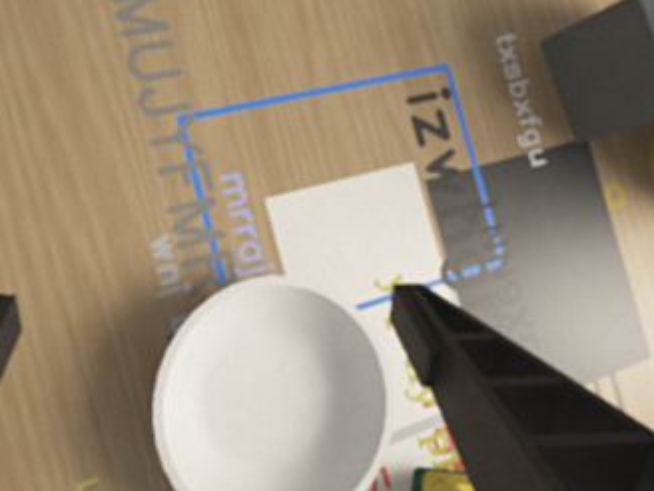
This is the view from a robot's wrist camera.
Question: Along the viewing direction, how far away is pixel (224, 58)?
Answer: 22.3 cm

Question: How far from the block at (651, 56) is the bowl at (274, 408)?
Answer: 18.8 cm

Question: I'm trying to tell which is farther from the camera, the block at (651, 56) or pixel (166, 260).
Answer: the block at (651, 56)

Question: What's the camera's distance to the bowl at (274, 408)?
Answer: 21.6 cm

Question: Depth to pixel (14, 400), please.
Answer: 18.4 cm

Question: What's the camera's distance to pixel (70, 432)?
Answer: 19.0 cm

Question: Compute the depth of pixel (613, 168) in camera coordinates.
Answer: 29.8 cm

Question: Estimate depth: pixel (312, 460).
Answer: 22.0 cm

